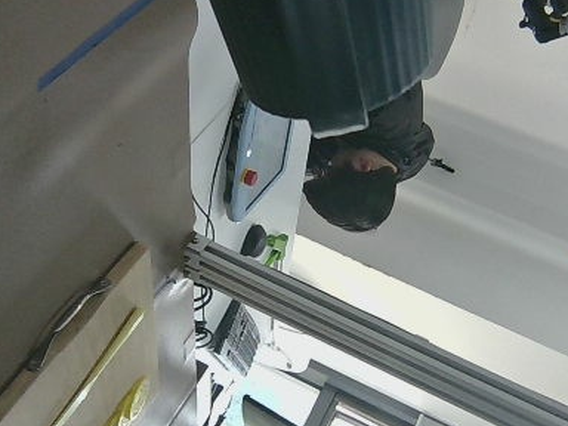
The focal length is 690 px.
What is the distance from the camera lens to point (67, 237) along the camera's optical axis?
0.602m

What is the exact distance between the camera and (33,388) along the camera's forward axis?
0.622 m

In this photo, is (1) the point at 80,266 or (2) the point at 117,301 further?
(2) the point at 117,301

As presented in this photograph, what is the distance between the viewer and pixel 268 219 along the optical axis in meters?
1.618

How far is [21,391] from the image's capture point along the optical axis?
60.9 centimetres

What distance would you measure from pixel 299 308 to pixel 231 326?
31.31 inches

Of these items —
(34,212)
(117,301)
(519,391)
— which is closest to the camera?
(34,212)

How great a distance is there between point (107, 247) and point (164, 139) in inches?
4.85

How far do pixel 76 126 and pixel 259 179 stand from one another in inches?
30.73

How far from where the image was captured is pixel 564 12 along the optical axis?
1182 millimetres

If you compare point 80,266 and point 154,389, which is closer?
point 80,266

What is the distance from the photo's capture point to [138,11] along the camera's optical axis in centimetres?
55.9

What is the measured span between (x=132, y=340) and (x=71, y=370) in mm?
125

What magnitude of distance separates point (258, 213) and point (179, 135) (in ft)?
2.613

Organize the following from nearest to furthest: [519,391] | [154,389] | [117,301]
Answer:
[117,301] < [519,391] < [154,389]

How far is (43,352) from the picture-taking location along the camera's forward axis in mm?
629

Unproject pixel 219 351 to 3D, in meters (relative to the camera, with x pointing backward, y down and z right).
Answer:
(-1.586, 0.322, -0.150)

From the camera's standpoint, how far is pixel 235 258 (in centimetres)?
86.2

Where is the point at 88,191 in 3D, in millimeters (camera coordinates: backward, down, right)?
(-602, -19, -172)

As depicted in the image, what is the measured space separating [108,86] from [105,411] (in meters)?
0.426

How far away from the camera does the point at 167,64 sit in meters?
0.643

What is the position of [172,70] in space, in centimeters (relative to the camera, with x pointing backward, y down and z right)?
(-65.3, -13.4, -10.5)
